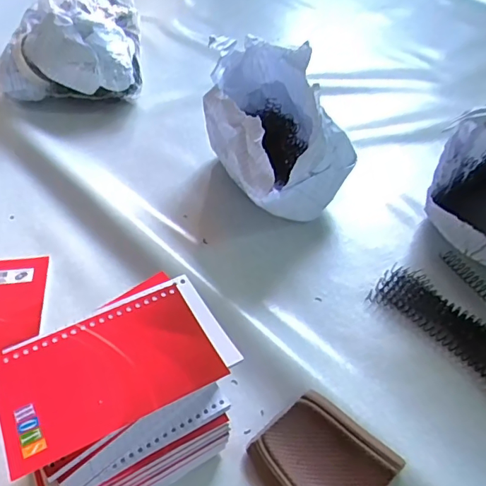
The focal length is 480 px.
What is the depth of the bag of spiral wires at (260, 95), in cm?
55.0
